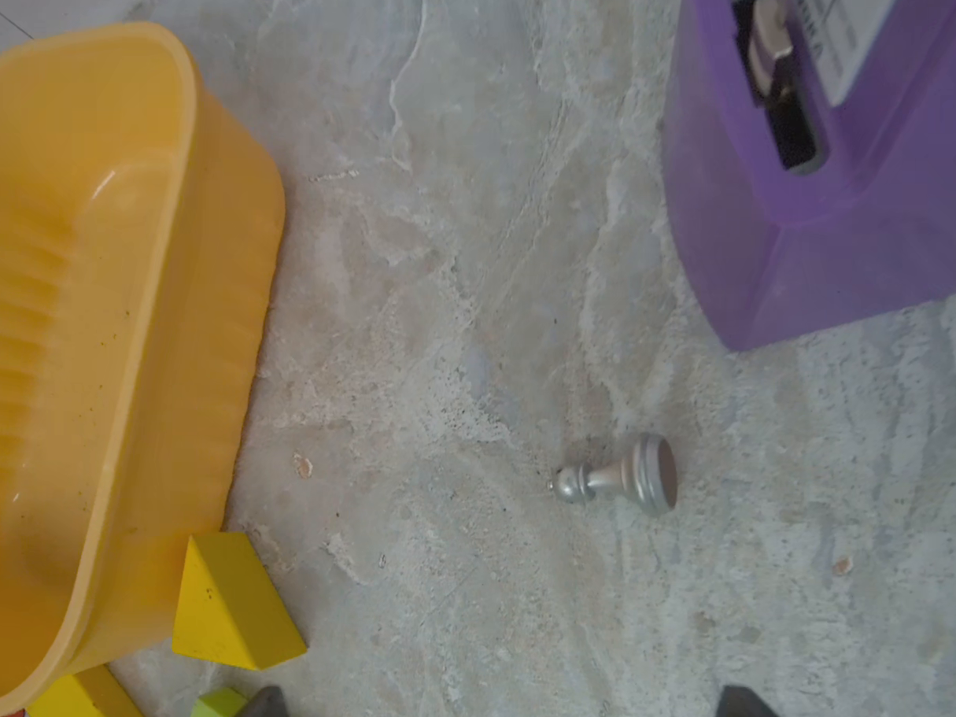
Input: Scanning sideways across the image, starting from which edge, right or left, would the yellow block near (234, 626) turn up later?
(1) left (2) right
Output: (2)
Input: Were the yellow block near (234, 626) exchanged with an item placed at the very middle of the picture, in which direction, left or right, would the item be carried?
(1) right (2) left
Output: (2)
